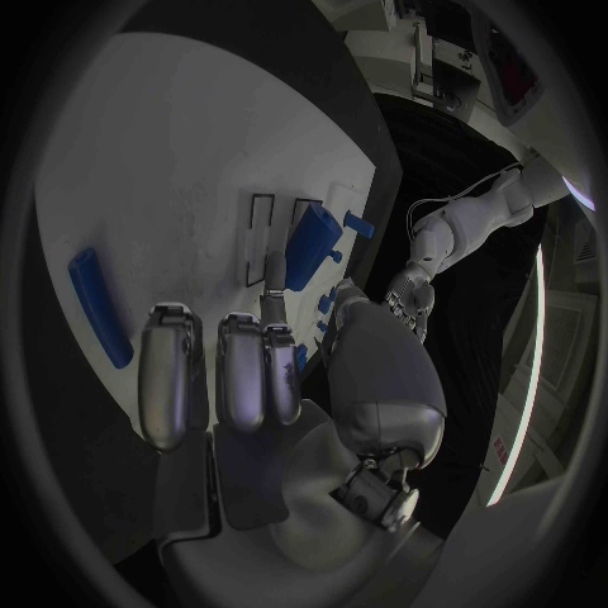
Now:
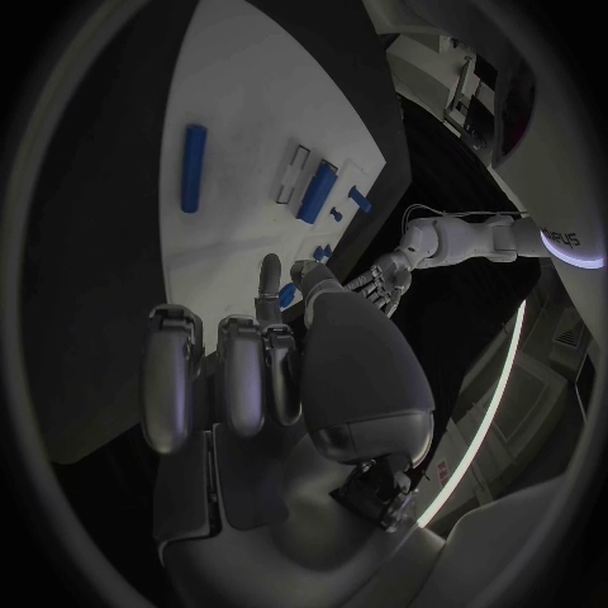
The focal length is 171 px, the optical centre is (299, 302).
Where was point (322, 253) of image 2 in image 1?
[327, 302]
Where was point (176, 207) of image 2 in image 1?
[110, 364]
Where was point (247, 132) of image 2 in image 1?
[163, 218]
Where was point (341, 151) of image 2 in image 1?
[321, 176]
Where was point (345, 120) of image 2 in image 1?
[315, 134]
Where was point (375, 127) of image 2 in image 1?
[355, 129]
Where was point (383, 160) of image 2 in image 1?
[372, 165]
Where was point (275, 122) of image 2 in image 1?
[204, 179]
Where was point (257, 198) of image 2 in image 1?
[217, 295]
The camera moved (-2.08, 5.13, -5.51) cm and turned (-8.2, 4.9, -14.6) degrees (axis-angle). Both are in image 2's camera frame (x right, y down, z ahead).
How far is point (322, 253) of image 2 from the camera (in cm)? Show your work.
Same point in image 1: (327, 302)
Lens distortion: too large to triangulate
Depth by eye ≈ 34.6 cm
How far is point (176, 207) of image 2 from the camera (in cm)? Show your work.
Same point in image 1: (110, 364)
Lens distortion: too large to triangulate
Depth by eye ≈ 10.8 cm
